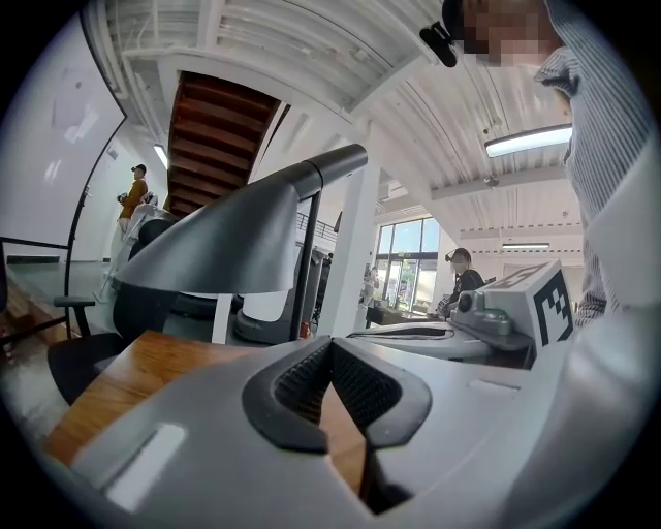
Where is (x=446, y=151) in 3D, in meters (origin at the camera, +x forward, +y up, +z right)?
(1.497, 1.472, 1.541)

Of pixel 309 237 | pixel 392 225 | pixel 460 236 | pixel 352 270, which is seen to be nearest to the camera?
pixel 309 237

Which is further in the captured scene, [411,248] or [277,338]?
[411,248]

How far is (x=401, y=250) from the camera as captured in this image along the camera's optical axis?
735.8cm

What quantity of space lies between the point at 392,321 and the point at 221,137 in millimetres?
2882

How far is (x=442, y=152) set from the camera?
1545 millimetres

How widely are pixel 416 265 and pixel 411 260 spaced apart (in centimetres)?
34.1

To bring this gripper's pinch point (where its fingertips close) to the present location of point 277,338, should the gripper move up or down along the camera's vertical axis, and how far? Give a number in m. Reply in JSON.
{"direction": "down", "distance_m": 0.642}

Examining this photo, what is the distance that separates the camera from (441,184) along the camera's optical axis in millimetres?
2127

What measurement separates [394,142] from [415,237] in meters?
6.18

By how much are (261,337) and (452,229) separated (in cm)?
434.9

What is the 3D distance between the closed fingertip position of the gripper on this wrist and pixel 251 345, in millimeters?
1516

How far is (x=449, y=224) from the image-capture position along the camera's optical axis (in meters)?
3.00

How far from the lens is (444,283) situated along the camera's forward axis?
528.3 centimetres

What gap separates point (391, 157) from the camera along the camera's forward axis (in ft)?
5.86

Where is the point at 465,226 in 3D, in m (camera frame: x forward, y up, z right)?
(3.123, 0.909, 3.397)

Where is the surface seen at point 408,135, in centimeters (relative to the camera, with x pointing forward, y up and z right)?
(150.3, 159.3, 98.7)

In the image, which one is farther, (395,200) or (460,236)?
(395,200)

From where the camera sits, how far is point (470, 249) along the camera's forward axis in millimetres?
4288

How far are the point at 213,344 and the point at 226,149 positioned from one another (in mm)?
2307

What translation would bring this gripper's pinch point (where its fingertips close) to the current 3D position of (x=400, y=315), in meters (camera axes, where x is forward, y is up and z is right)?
(1.281, -0.457, 0.677)

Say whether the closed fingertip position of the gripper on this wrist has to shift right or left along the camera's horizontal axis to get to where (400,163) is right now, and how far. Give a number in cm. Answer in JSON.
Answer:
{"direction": "right", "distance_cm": 99.0}

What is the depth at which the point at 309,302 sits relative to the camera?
4.977 ft

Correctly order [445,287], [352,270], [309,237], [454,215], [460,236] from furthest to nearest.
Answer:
[445,287] > [460,236] > [454,215] > [352,270] > [309,237]

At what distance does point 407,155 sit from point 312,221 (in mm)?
2488

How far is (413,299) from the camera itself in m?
6.36
